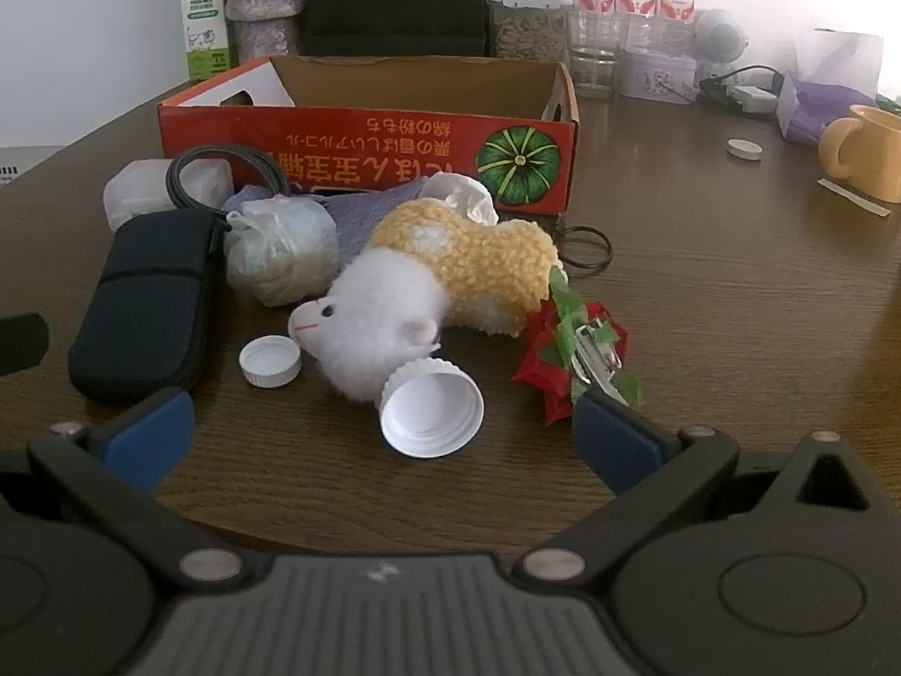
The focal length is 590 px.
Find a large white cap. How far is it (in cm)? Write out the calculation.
Location: (432, 411)
Edges: (378, 418), (482, 397)
Apparent size = sqrt((482 - 378)^2 + (418 - 397)^2) = 106 px
Actual size: about 4.2 cm
Distance from the camera = focal length * actual size / apparent size = 590 * 4.2 / 106 = 23.4 cm
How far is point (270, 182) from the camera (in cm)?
41.7
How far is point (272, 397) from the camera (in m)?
0.27
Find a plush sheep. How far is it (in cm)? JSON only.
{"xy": [439, 286], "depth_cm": 27.2}
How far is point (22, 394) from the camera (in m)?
0.27
